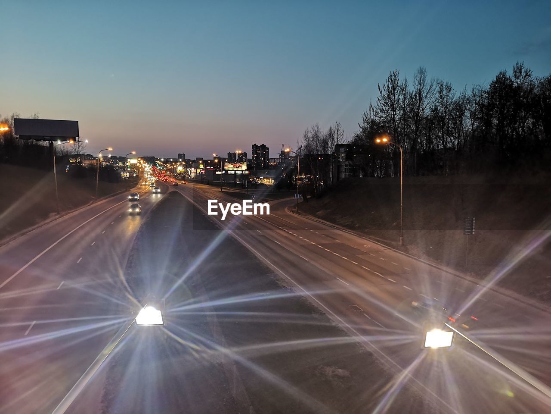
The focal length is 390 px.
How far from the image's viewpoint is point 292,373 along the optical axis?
10.4m

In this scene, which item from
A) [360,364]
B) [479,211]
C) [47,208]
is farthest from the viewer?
[47,208]

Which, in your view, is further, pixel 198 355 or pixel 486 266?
pixel 486 266

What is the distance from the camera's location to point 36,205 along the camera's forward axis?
46.8 meters

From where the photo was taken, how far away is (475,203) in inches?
1210

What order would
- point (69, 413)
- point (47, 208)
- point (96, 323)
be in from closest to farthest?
point (69, 413), point (96, 323), point (47, 208)

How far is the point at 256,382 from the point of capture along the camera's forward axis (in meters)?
9.84

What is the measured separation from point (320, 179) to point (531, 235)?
53.6 metres

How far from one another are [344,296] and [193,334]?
7.05 metres

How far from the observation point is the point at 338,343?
1225 centimetres

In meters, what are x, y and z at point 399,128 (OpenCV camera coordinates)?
(18.03, -11.35, 57.03)

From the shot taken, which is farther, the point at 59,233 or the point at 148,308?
the point at 59,233

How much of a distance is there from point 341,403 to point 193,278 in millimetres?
12617

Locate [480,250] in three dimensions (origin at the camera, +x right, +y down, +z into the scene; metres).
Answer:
(12.67, 2.68, 24.31)

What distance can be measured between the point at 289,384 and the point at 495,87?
162 feet

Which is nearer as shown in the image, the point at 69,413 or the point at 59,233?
the point at 69,413

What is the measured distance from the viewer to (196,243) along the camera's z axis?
30.2m

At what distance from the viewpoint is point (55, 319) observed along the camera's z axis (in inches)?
559

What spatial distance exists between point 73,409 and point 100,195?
7486cm

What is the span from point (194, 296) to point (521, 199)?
23.7 metres

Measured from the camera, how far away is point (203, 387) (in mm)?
9578

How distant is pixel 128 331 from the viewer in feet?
43.4

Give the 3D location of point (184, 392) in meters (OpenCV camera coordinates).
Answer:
(-2.18, 4.41, 9.38)
